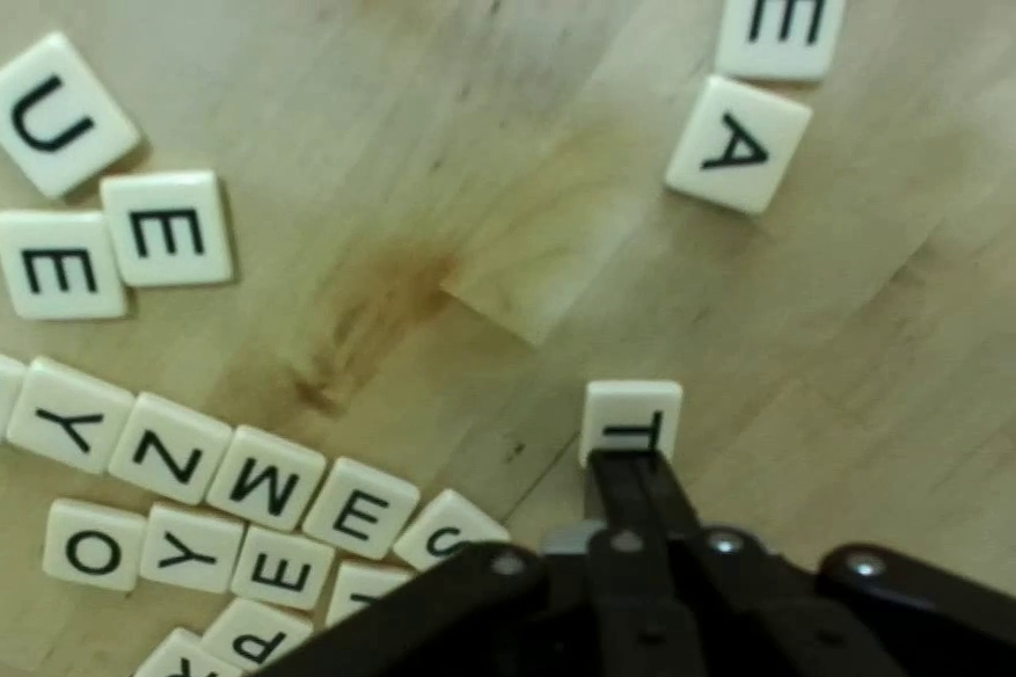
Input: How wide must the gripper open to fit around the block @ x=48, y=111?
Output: 1.9 centimetres
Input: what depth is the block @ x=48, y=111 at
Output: 13.2 centimetres
